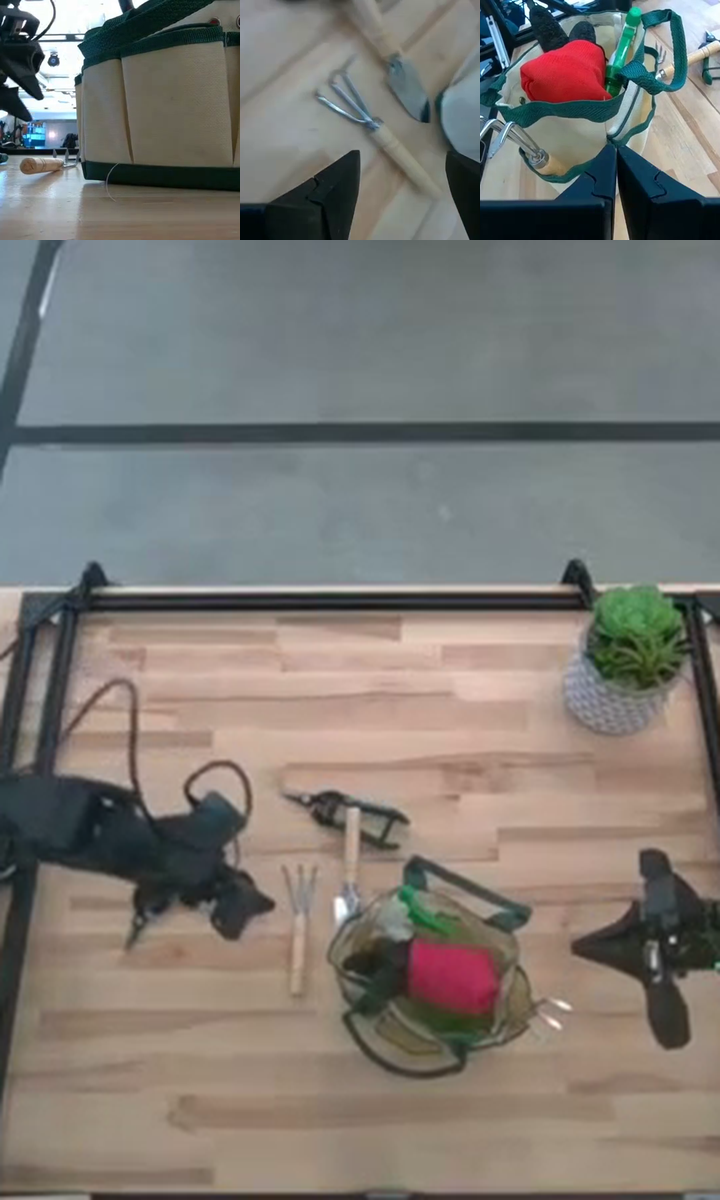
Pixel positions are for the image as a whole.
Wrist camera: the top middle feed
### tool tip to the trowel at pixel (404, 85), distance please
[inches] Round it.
5 inches.

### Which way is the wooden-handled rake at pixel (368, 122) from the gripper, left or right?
Left.

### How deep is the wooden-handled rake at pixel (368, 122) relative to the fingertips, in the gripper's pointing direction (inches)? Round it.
3 inches.

